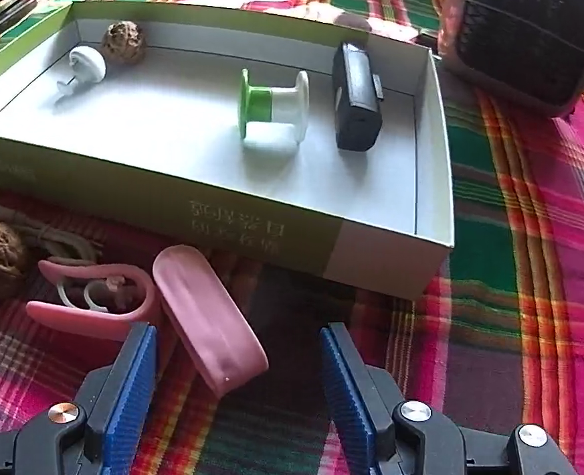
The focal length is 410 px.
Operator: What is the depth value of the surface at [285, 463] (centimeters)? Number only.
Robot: 11.3
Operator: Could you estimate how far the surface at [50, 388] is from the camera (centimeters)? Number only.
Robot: 11.4
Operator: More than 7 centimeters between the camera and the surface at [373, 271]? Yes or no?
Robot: yes
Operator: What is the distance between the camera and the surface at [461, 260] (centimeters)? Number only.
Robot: 16.8
